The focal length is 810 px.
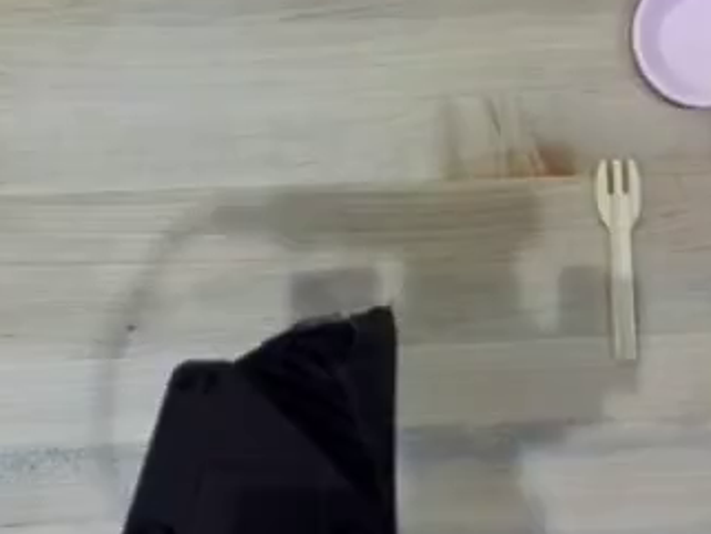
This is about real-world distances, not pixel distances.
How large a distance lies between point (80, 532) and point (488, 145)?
0.309m

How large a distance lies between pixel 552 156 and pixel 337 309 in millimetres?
148

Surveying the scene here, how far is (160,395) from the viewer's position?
448 mm

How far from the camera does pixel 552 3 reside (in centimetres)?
44.7

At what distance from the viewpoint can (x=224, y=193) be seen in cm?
44.8

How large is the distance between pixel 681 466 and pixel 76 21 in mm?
417

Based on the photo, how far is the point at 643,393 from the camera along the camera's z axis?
0.448 metres

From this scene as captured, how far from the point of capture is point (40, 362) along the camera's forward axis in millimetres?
448

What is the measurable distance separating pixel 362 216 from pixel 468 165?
66 millimetres

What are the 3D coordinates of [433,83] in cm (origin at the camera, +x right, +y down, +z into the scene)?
(4.4, -10.2, 44.7)

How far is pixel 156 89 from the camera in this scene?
0.448 metres

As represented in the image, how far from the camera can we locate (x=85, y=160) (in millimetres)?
448

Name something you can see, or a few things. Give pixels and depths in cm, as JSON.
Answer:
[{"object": "fork", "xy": [621, 249], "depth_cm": 44.7}]

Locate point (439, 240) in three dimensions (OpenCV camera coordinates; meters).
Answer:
(0.047, -0.015, 0.448)

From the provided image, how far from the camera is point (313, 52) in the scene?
44.7 centimetres
